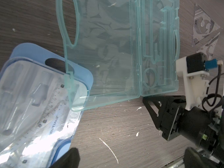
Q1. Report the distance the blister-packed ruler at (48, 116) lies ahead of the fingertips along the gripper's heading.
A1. approximately 60 mm

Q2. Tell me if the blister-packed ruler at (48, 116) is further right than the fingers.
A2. nope

